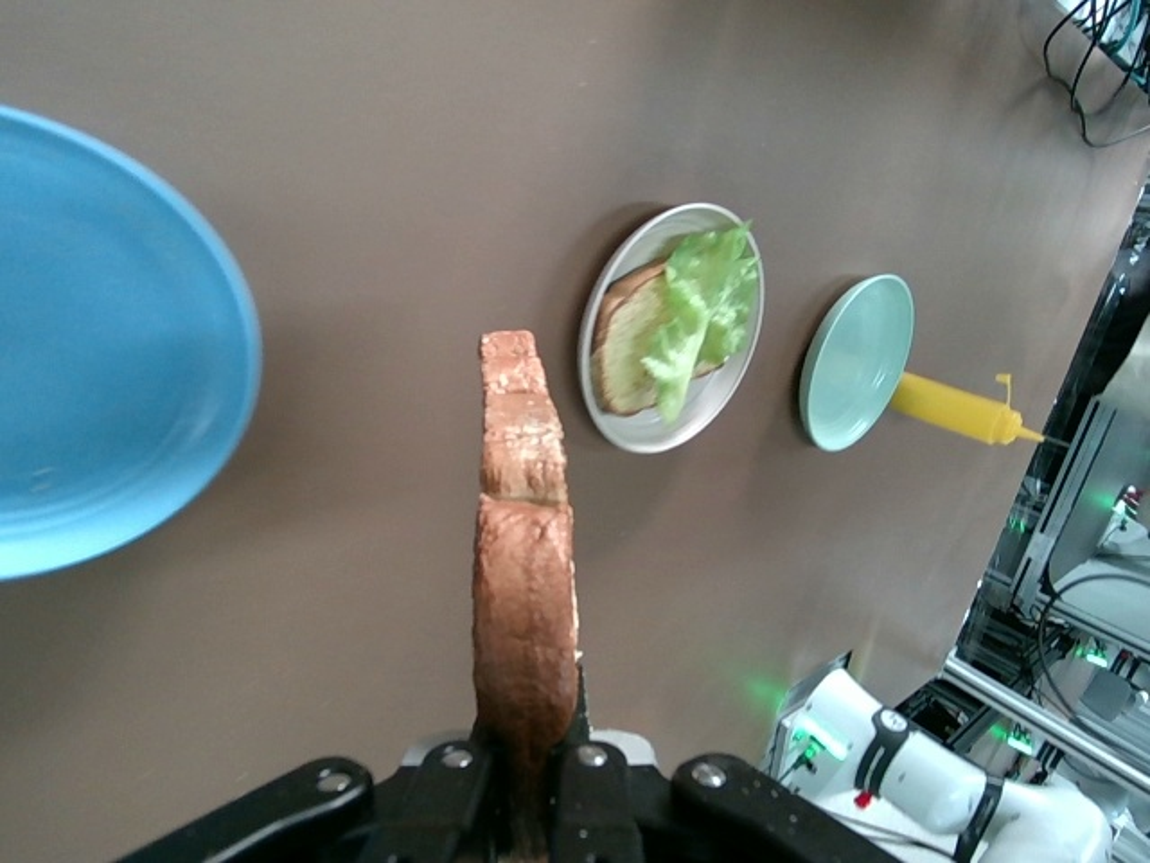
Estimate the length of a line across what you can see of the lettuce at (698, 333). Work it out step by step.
Real size: about 14.6 cm
Edges: (677, 418), (724, 231)
Apparent size = sqrt((724 - 677)^2 + (418 - 231)^2) = 193 px
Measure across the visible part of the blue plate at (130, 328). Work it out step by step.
Real size: about 17.6 cm
Edges: (130, 159), (130, 540)
Apparent size = 540 - 159 = 381 px
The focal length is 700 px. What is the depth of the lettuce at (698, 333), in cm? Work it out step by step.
Distance from the camera = focal length * real size / apparent size = 700 * 14.6 / 193 = 53.0 cm
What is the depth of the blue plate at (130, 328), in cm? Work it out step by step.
Distance from the camera = focal length * real size / apparent size = 700 * 17.6 / 381 = 32.3 cm
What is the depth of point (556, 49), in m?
0.413
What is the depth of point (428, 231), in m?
0.404
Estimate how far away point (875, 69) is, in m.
0.617
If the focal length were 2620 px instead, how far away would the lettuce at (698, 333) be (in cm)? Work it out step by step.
Distance from the camera = focal length * real size / apparent size = 2620 * 14.6 / 193 = 198.2 cm
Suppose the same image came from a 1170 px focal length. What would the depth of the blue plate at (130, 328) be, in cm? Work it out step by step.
Distance from the camera = focal length * real size / apparent size = 1170 * 17.6 / 381 = 54.0 cm
